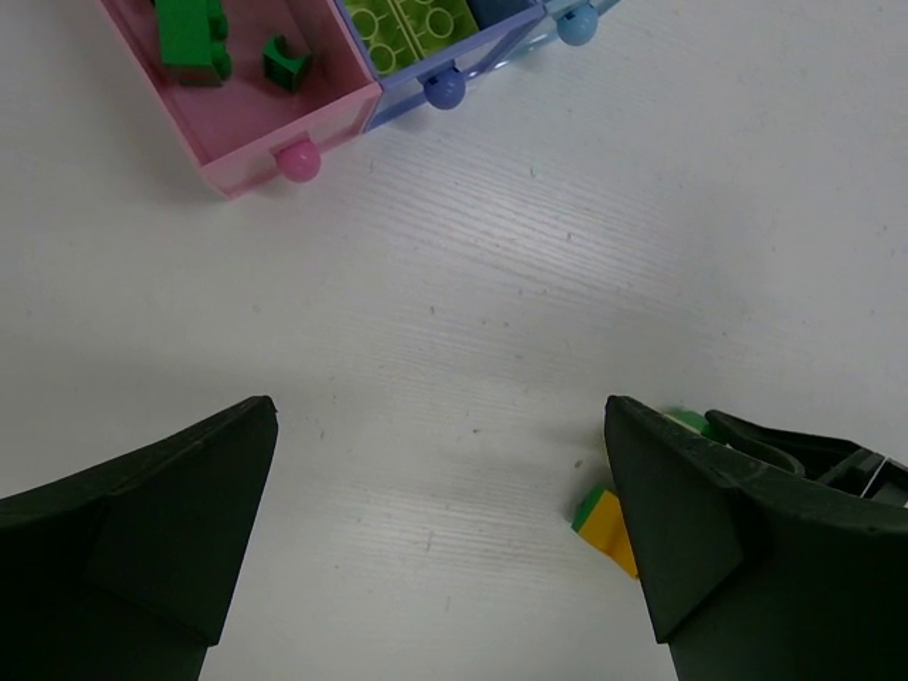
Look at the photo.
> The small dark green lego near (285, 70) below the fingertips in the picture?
no
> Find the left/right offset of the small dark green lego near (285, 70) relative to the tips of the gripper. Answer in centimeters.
7 to the left
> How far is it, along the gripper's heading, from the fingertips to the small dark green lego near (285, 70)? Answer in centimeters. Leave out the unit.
16
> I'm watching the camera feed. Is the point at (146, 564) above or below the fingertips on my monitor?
below
